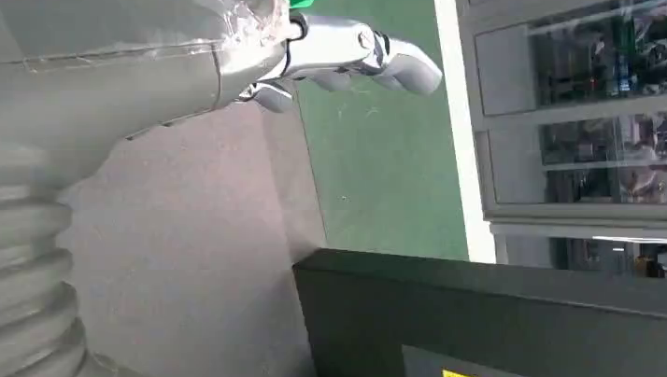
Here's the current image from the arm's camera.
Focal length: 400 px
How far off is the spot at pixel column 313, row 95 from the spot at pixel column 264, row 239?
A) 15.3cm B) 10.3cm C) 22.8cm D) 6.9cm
A
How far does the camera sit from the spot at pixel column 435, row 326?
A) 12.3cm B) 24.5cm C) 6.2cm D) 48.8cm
B
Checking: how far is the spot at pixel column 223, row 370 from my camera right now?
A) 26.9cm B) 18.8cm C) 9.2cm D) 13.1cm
A
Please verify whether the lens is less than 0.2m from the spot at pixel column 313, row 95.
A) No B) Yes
A
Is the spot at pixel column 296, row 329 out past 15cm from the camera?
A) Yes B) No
A
